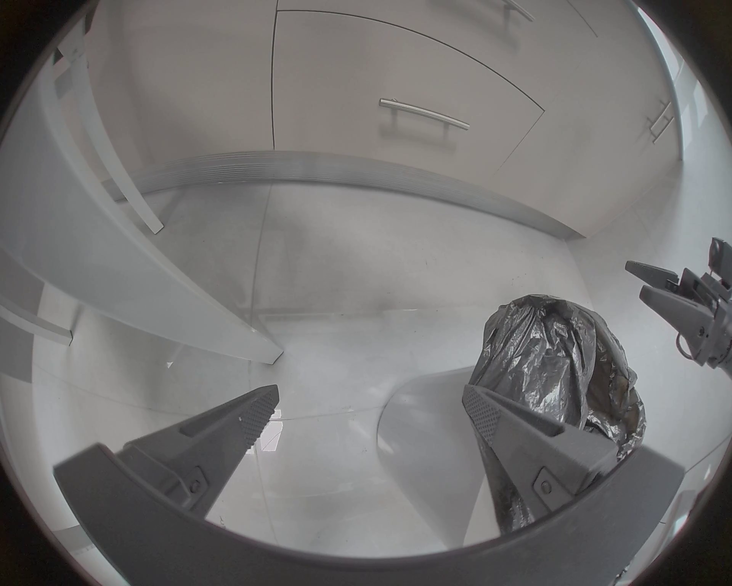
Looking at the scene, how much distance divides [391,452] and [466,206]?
647 mm

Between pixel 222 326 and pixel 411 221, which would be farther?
pixel 411 221

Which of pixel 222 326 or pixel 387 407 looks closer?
pixel 222 326

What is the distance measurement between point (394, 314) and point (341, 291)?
9.9 centimetres

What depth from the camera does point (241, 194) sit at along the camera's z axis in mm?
364

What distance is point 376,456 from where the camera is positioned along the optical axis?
9.33 inches

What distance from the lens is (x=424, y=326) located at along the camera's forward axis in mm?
342

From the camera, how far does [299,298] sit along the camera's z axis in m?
0.308

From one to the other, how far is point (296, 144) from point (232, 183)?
214mm

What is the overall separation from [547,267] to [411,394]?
2.295 feet

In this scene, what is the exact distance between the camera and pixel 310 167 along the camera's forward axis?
386 millimetres

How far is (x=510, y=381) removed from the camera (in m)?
0.073

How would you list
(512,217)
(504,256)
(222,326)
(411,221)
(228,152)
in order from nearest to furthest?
(222,326) < (228,152) < (411,221) < (504,256) < (512,217)

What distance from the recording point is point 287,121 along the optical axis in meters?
0.237

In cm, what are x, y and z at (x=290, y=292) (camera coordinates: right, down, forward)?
(-12.2, -0.2, 30.8)

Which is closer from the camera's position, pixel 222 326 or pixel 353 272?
pixel 222 326

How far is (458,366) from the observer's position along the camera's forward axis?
0.327 metres

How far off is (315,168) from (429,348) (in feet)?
1.445

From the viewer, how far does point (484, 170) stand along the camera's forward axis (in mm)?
353

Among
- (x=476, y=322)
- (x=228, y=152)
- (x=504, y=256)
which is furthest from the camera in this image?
(x=504, y=256)

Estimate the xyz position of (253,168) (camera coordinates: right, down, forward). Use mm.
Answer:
(-250, -278, 357)

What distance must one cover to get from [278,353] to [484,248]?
1.762 feet

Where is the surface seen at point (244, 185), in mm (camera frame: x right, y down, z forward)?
(-280, -249, 375)
